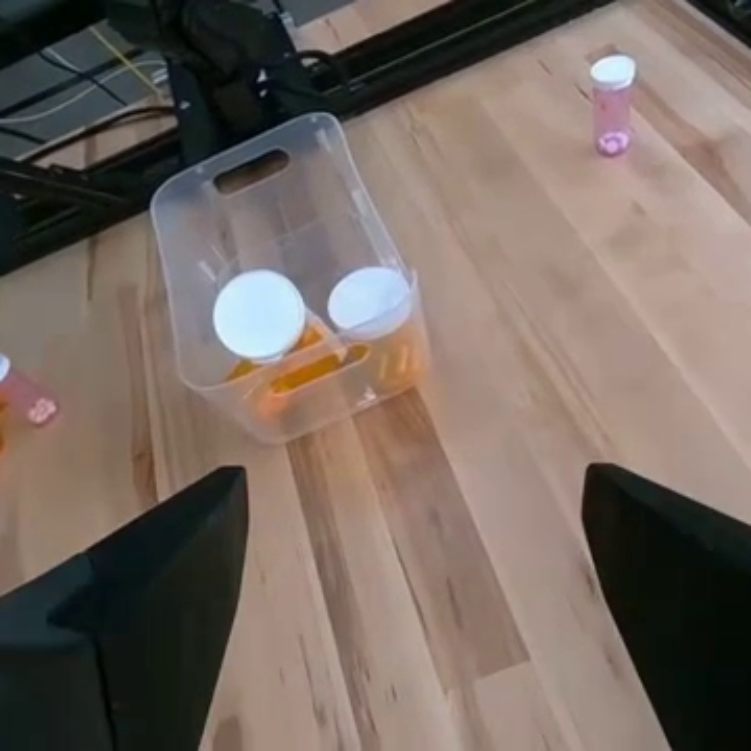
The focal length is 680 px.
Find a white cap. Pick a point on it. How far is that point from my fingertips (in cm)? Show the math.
Where the fingertips would meet: at (425, 489), depth ≈ 10.9 cm
White cap: at (259, 316), depth ≈ 32.9 cm
Ahead = object depth − fingertip depth = 32.9 − 10.9 = 22.0 cm
Right of the fingertips ≈ -5.9 cm
Down from the fingertips ≈ -4.7 cm
Straight-line distance = √(ahead² + right² + down²) = √(22.0² + (-5.9)² + (-4.7)²) = 23.3 cm
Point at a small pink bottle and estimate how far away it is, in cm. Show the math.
Location: (612, 69)
Edge pixels: (613, 55), (613, 155)
Size in pixels = 155 − 55 = 100 px
Actual size ≈ 6.5 cm
Distance = focal length × actual size / size in pixels = 680 × 6.5 / 100 = 44.2 cm
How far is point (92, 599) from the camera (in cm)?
6.3
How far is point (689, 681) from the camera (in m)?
0.078
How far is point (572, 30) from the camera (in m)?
0.564
